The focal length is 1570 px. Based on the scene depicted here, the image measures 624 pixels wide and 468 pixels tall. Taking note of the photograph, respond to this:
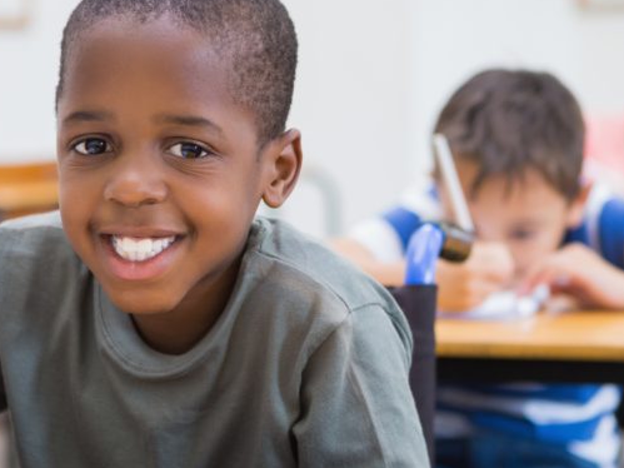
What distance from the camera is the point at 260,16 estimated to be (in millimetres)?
1086

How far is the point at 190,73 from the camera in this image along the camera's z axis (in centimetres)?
102

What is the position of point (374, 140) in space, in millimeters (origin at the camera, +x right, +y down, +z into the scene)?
(193, -288, 4861)

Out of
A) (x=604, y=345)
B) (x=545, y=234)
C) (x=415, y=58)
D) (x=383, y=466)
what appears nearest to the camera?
(x=383, y=466)

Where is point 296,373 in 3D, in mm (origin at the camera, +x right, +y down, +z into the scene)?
(-10, 92, 1040)

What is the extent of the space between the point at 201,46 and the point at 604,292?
845 mm

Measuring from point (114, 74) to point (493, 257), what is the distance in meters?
0.71

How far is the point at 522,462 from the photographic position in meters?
1.69

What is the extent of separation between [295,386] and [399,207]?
2.88 feet

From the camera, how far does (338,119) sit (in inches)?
193

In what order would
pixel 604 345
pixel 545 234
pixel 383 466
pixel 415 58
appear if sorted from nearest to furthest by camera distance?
pixel 383 466 → pixel 604 345 → pixel 545 234 → pixel 415 58

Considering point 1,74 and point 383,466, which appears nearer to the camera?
point 383,466

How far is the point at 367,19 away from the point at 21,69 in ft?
3.60

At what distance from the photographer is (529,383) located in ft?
5.43

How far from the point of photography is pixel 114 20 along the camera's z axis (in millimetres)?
1031

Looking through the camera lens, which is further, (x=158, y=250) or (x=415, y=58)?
(x=415, y=58)

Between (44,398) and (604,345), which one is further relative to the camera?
(604,345)

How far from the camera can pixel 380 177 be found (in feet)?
15.9

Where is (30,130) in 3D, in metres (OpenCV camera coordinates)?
(-0.90, -0.33, 4.97)

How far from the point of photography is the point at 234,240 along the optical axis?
106 cm

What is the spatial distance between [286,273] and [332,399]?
0.33ft

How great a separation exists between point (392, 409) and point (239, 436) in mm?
110

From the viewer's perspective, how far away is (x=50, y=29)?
16.3ft
